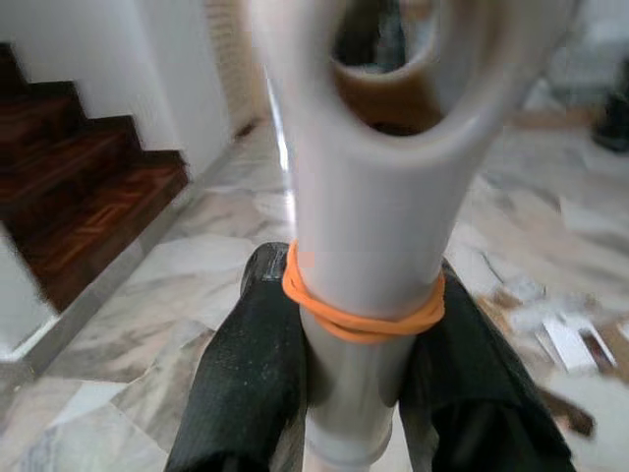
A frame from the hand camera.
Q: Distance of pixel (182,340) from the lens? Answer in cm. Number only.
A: 114.9
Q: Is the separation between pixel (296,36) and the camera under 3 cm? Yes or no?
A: no
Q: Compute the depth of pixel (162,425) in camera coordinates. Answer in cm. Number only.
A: 93.3
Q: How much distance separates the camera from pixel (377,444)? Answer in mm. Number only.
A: 84
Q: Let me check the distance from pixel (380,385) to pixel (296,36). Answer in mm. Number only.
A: 56
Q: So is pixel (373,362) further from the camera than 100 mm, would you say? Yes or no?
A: no
